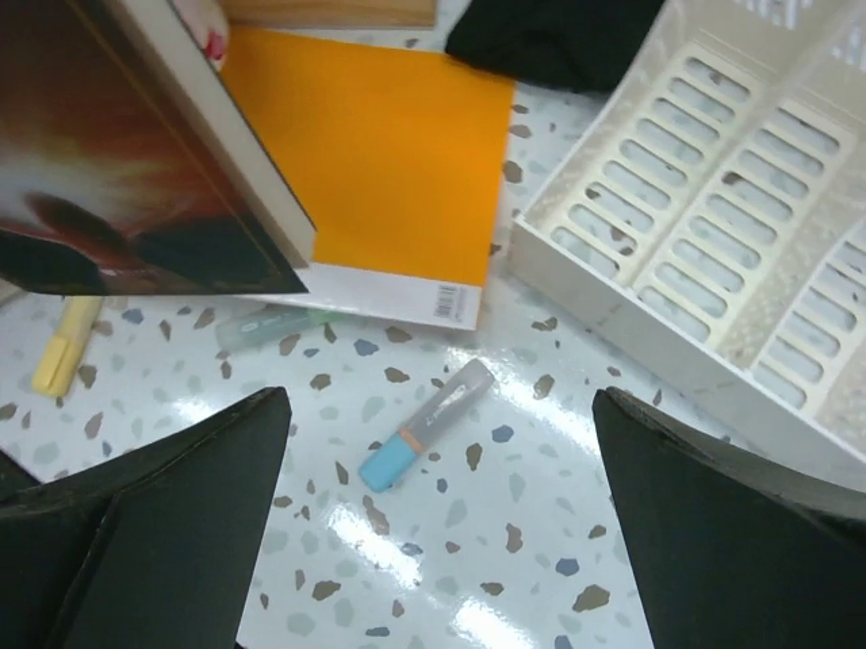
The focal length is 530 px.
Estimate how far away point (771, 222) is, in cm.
40.8
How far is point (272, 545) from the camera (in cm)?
37.9
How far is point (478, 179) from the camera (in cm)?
41.8
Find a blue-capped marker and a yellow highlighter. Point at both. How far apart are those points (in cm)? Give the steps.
Blue-capped marker: pixel (467, 386), depth ≈ 38.3 cm
Yellow highlighter: pixel (52, 379), depth ≈ 39.7 cm
Gap in the image plane ≈ 31.2 cm
Depth gap = 39.7 − 38.3 = 1.4 cm
Total distance = √(gap in the image plane² + depth gap²) = √(31.2² + 1.4²) = 31.2 cm
